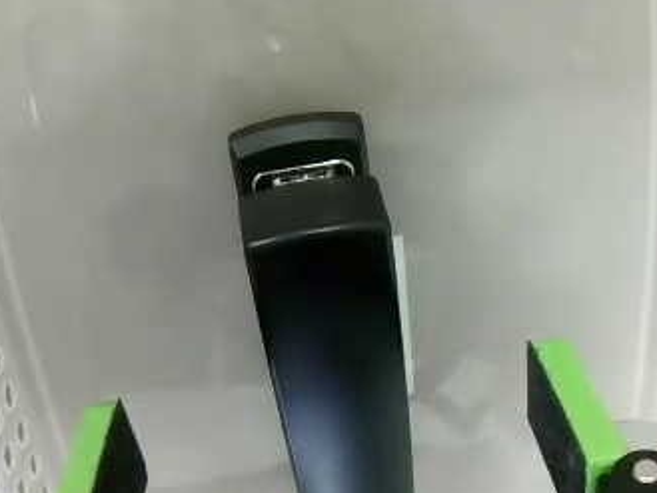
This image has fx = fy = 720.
At what distance from the camera does the spot at (x=402, y=138) appear? Measure in m. Roughly is fine. 0.18 m
How far does the stapler at pixel (x=330, y=360) lie from the point of view of this shot? Measure in m. Roughly is fine. 0.14 m
What's the depth to the spot at (x=452, y=340)? Measure in m. Roughly is fine. 0.20 m
